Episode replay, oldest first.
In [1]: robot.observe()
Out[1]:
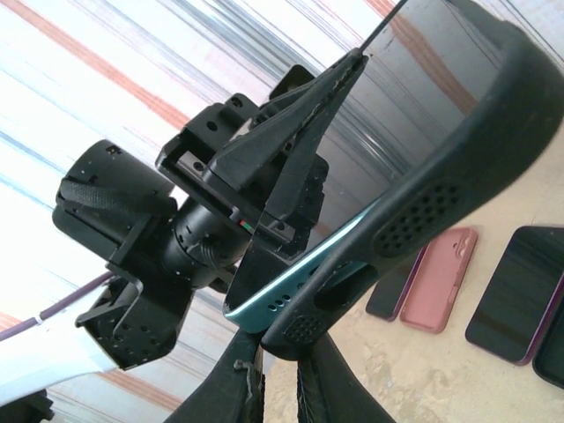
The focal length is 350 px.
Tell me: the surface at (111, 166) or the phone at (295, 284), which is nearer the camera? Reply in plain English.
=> The phone at (295, 284), by the look of it.
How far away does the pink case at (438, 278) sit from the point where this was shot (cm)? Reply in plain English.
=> Around 46.7 cm.
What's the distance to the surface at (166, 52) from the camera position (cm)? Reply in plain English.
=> The camera is 75.8 cm from the surface at (166, 52).
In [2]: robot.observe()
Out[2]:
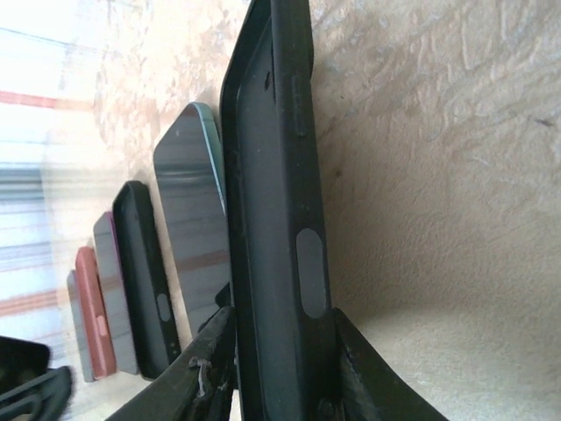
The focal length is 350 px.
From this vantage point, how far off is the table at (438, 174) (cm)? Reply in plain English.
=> Its depth is about 9.6 cm.
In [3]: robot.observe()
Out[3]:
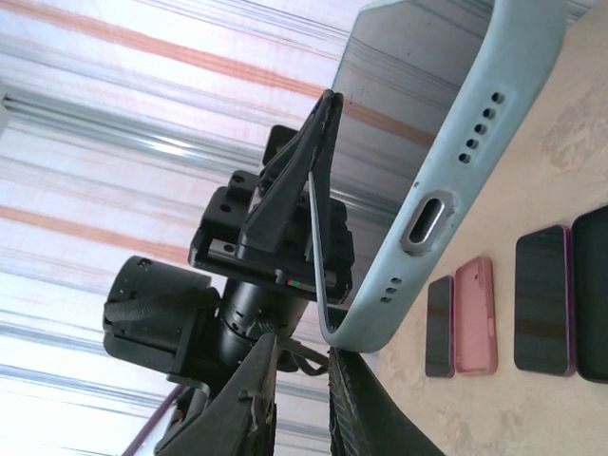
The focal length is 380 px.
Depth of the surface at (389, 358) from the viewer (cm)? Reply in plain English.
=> About 72.2 cm from the camera.
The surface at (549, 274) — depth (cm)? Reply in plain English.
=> The surface at (549, 274) sits about 37.7 cm away.
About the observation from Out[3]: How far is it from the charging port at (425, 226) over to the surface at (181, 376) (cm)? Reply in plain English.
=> Approximately 21.6 cm.
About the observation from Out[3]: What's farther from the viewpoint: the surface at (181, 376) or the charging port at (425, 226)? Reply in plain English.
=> It would be the surface at (181, 376).
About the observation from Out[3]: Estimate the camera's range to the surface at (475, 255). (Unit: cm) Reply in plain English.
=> About 52.7 cm from the camera.
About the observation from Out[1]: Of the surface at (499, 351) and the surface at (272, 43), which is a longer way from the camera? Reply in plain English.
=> The surface at (272, 43) is the more distant one.
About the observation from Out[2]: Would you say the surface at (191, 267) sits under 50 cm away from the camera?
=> Yes.
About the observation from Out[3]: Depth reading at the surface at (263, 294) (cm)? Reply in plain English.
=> 22.4 cm or so.
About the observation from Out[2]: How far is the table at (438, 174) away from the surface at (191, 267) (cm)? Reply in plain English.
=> The distance is about 14.7 cm.
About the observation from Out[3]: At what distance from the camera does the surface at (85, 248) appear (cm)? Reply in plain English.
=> 80.7 cm, roughly.
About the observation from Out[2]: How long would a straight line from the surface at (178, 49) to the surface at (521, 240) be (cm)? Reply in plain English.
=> The distance is about 20.3 cm.
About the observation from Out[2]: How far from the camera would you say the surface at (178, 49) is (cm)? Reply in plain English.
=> The depth is 20.9 cm.
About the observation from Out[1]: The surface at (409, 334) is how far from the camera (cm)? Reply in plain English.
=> Close to 45.8 cm.
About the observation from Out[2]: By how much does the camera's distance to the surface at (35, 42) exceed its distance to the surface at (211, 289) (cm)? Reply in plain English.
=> The surface at (35, 42) is farther by 24.8 cm.
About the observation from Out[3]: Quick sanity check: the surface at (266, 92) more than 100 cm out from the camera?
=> No.
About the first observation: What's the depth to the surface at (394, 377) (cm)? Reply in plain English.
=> About 43.8 cm.
